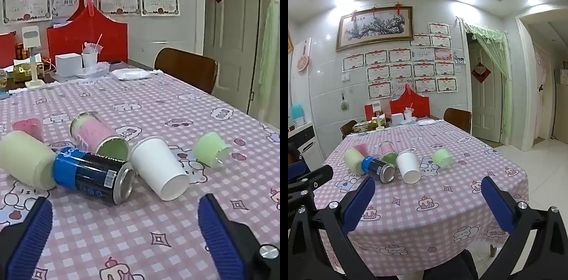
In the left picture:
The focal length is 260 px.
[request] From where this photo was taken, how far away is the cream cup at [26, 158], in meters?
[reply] about 0.385 meters
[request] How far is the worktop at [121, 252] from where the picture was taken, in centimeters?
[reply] about 30.1 centimeters
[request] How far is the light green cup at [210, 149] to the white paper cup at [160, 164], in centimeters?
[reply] about 11.6 centimeters
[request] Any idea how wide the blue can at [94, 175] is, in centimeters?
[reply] about 6.1 centimeters
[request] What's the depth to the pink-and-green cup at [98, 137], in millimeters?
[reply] about 447 millimeters
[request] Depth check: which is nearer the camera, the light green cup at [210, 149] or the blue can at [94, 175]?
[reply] the blue can
